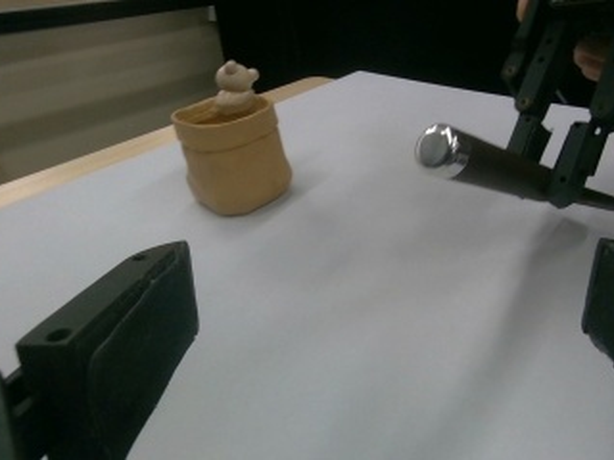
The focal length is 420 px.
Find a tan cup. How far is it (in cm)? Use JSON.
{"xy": [238, 167], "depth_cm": 31.1}
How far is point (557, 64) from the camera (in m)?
0.21
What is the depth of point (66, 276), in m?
0.28
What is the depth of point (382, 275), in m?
0.27
